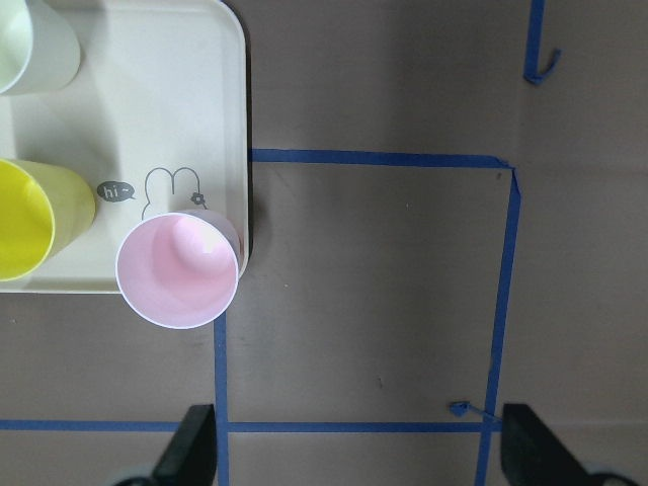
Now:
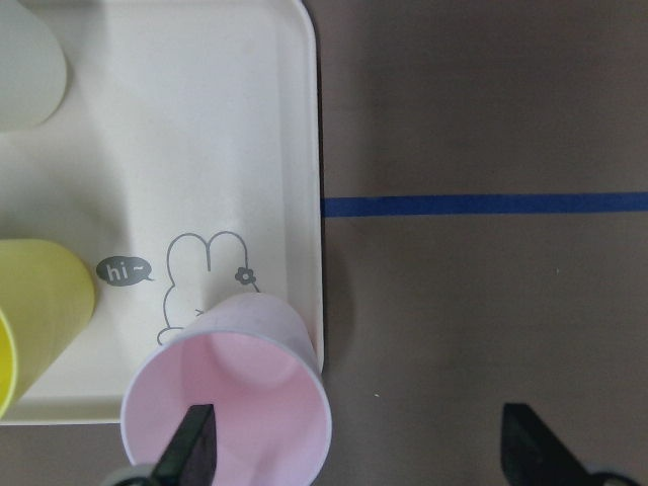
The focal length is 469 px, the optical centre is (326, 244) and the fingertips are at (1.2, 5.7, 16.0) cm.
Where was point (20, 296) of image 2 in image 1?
[53, 193]
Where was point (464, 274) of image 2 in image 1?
[345, 204]
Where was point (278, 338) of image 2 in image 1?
[216, 227]
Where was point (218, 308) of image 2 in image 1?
[177, 212]
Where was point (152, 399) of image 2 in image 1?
[133, 261]
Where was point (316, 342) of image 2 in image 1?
[243, 243]
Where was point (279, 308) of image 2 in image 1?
[220, 218]
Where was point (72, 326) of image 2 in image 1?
[81, 222]
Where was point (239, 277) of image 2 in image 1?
[194, 199]
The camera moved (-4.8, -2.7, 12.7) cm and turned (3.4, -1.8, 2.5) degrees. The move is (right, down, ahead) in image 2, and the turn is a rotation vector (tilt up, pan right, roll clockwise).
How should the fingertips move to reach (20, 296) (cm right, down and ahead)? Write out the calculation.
In image 1: (53, 193)
Lens distortion: small
Without the rotation = (53, 193) rotated by (-3.4, 1.8, -2.5) degrees = (72, 233)
Shift in y = 233 - 296 = -63 px
Pixels from centre = 233 - 244 = -11 px
Depth = (focal length * move down - pixels from centre * move ahead) / shift = (469 * (-2.7) - (-11) * 12.7) / (-63) = (-1266.3 - (-139.7)) / (-63) = -1126.6 / (-63) = 17.9 cm
Right of the camera = (x - centre x) * depth / focal length = (20 - 326) * 17.9 / 469 = -11.7 cm
Down from the camera = (y - centre y) * depth / focal length = (296 - 244) * 17.9 / 469 = 2.0 cm
Offset = (right, down, depth) - fingertips = (-11.7, 2.0, 17.9) - (1.2, 5.7, 16.0) = (-12.9, -3.7, 1.9) cm
Would the fingertips close on that exact spot? no
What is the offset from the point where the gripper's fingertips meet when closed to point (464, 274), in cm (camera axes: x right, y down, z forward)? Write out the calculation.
In image 1: (345, 204)
Lens distortion: small
Without the rotation = (345, 204) rotated by (-3.4, 1.8, -2.5) degrees = (359, 231)
Shift in x = 359 - 464 = -105 px
Pixels from centre = 359 - 326 = 33 px
Depth = (focal length * move right - pixels from centre * move ahead) / shift = (469 * (-4.8) - 33 * 12.7) / (-105) = (-2251.2 - 419.1) / (-105) = -2670.3 / (-105) = 25.4 cm
Right of the camera = (x - centre x) * depth / focal length = (464 - 326) * 25.4 / 469 = 7.5 cm
Down from the camera = (y - centre y) * depth / focal length = (274 - 244) * 25.4 / 469 = 1.6 cm
Offset = (right, down, depth) - fingertips = (7.5, 1.6, 25.4) - (1.2, 5.7, 16.0) = (6.3, -4.1, 9.4) cm
Would the fingertips close on that exact spot? no
